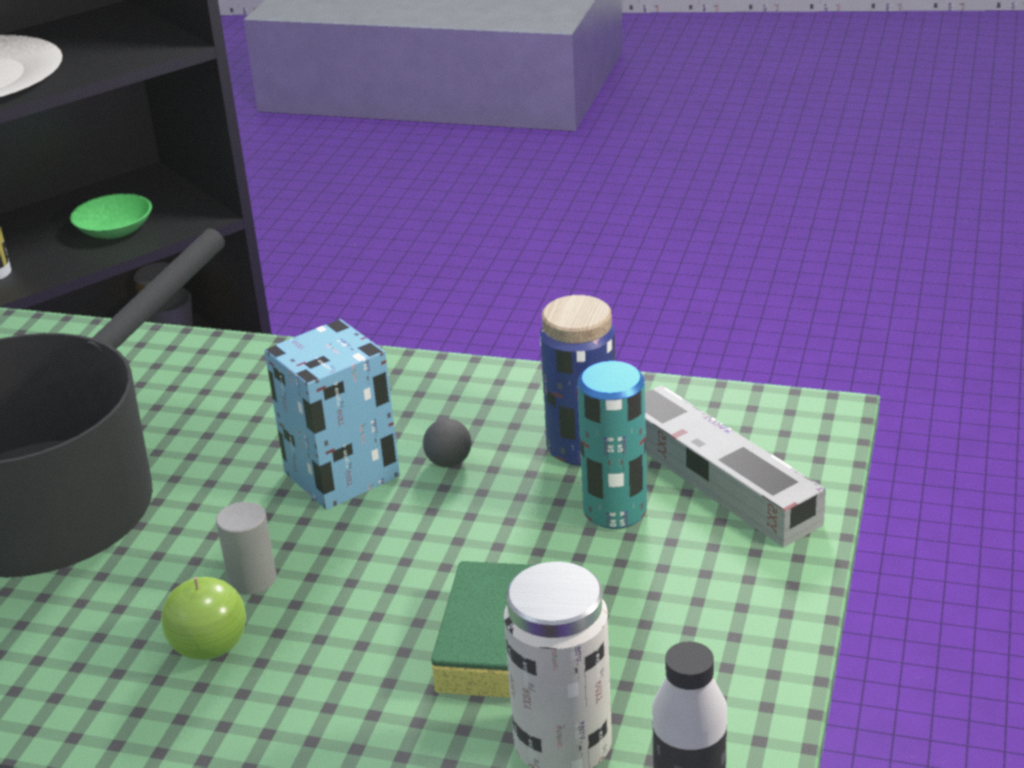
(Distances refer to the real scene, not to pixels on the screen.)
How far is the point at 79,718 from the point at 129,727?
0.041 m

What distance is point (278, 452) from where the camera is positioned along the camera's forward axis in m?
1.459

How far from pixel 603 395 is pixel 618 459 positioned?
60 millimetres

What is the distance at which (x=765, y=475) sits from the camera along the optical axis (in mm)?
1324

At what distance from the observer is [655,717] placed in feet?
3.351

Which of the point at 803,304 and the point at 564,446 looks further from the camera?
the point at 803,304

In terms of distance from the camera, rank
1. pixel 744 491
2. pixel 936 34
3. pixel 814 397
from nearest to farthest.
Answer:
pixel 744 491 → pixel 814 397 → pixel 936 34

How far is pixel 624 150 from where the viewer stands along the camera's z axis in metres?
3.928

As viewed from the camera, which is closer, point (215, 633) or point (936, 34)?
point (215, 633)

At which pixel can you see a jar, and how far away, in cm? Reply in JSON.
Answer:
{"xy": [565, 359], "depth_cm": 135.1}

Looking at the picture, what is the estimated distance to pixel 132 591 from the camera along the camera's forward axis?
4.285 ft

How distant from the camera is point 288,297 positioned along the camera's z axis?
341.5cm

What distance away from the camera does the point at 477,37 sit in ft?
13.019

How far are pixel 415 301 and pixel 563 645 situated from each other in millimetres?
2362

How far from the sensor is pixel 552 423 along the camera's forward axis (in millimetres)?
1398

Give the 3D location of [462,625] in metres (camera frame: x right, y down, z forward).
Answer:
(-0.036, 0.178, 1.199)

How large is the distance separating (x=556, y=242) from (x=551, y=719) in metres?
2.532

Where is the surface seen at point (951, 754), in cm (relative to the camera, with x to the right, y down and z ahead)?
(60.1, 50.7, 223.0)

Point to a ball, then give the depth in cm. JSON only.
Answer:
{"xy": [447, 442], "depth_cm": 139.7}
